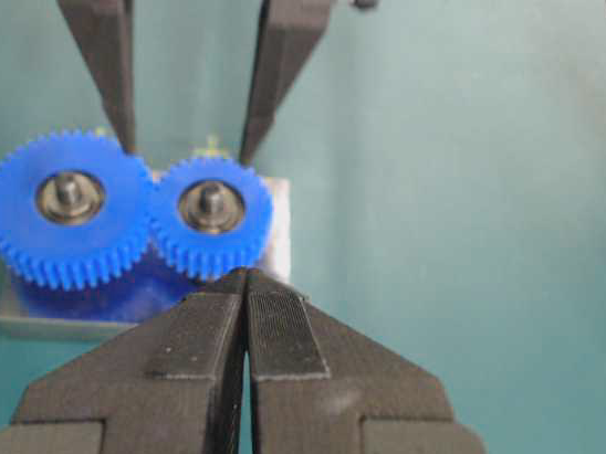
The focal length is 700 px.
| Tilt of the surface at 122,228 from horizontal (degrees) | 2 degrees |
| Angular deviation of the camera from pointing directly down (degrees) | 34 degrees |
